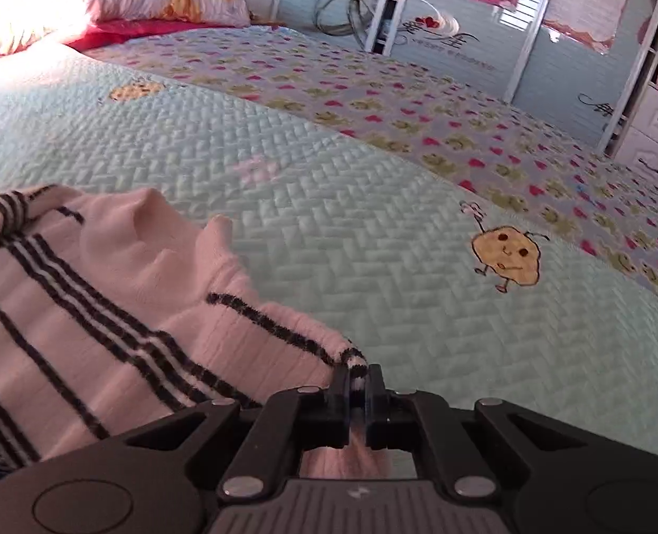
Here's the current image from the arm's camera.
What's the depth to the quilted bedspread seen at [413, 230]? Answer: 0.344 m.
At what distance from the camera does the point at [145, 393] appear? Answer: 0.164 m.
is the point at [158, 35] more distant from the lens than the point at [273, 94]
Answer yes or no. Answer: Yes.
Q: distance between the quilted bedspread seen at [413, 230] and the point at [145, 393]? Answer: 0.258 m.
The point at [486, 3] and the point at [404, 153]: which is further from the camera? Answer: The point at [486, 3].
